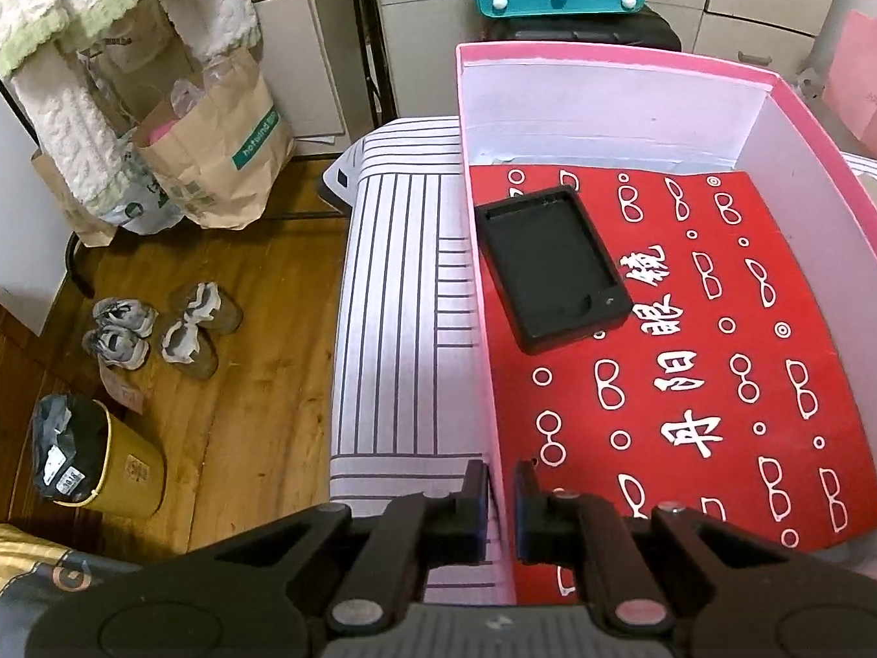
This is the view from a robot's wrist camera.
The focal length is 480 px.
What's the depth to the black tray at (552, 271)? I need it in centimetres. ~25.7 centimetres
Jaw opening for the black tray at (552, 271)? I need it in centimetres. ~6.3 centimetres
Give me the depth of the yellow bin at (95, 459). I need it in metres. ~0.623 metres
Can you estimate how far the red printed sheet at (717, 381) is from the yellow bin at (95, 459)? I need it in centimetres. ~92.2 centimetres
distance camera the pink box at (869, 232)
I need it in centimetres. ~18.9 centimetres
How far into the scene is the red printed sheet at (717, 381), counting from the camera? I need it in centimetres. ~23.0 centimetres
